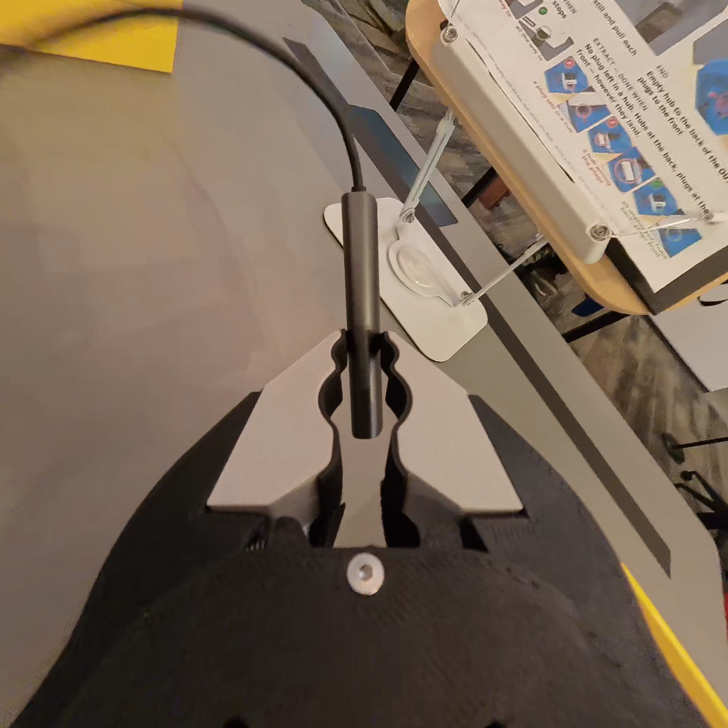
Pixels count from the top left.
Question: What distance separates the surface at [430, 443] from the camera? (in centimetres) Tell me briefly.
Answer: The estimated depth of the surface at [430, 443] from the camera is 7.8 cm.

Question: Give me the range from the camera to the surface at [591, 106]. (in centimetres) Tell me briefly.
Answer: From where the picture was taken, the surface at [591, 106] is about 23.1 cm away.

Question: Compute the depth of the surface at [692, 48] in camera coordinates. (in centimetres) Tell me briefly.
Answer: Seen from the camera, the surface at [692, 48] lies at a depth of 22.3 cm.

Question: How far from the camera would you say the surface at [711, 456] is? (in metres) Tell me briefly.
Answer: From the lens, the surface at [711, 456] is about 2.819 m away.

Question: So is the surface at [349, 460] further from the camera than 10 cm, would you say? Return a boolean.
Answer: true

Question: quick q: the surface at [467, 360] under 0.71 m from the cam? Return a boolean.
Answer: true

